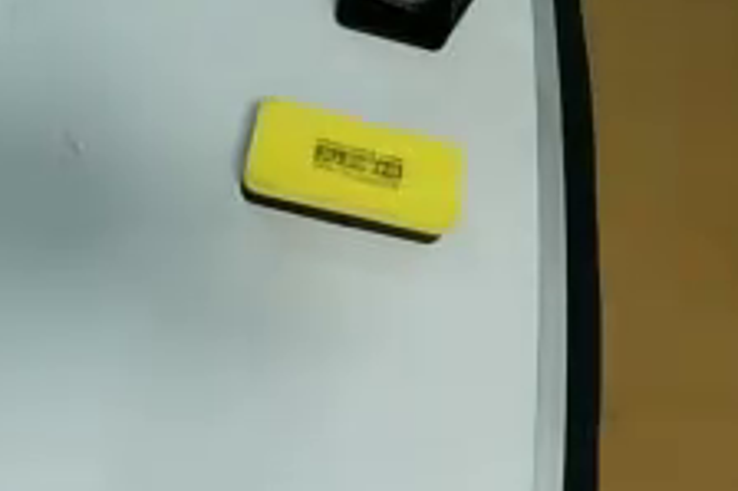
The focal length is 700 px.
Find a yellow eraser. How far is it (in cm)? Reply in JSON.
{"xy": [314, 159], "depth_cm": 34.2}
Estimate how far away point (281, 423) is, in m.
0.31
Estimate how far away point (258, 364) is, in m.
0.32
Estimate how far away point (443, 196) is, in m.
0.35
